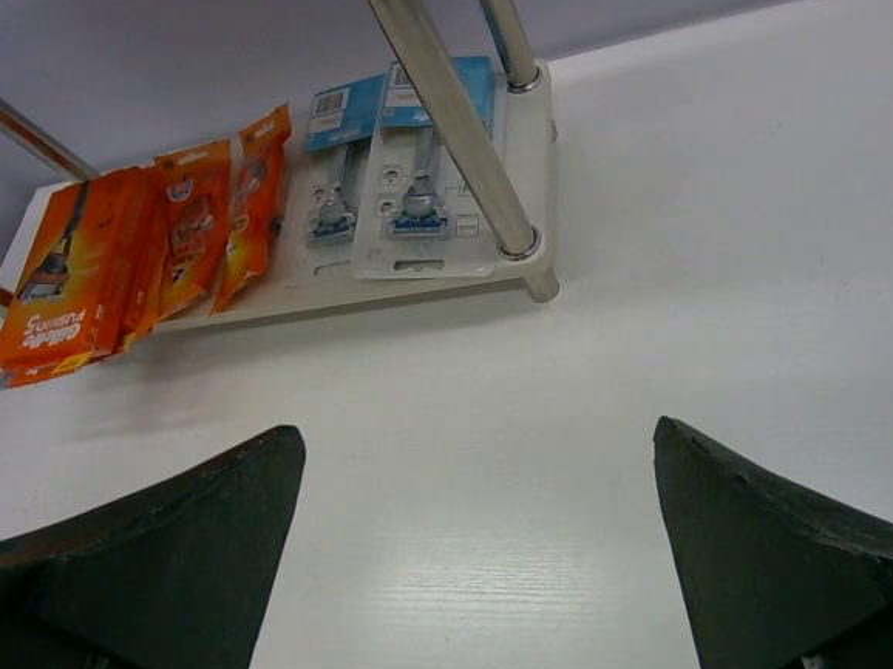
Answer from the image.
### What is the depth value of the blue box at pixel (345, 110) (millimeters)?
503

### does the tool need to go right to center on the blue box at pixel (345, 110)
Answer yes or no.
No.

